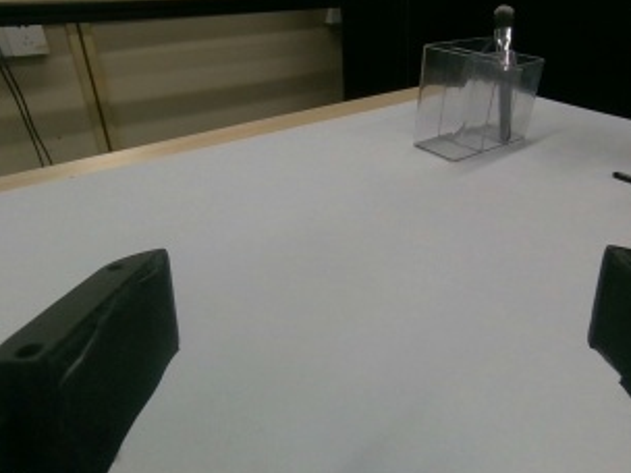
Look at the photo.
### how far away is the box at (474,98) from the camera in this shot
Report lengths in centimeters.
40.9 centimeters.

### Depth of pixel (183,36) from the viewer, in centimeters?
145.8 centimeters.

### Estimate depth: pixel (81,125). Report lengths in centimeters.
138.0 centimeters.

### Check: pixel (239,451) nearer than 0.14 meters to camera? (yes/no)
No.

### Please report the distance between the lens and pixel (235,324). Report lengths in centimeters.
24.8 centimeters.

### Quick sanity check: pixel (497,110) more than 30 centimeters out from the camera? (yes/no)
Yes.

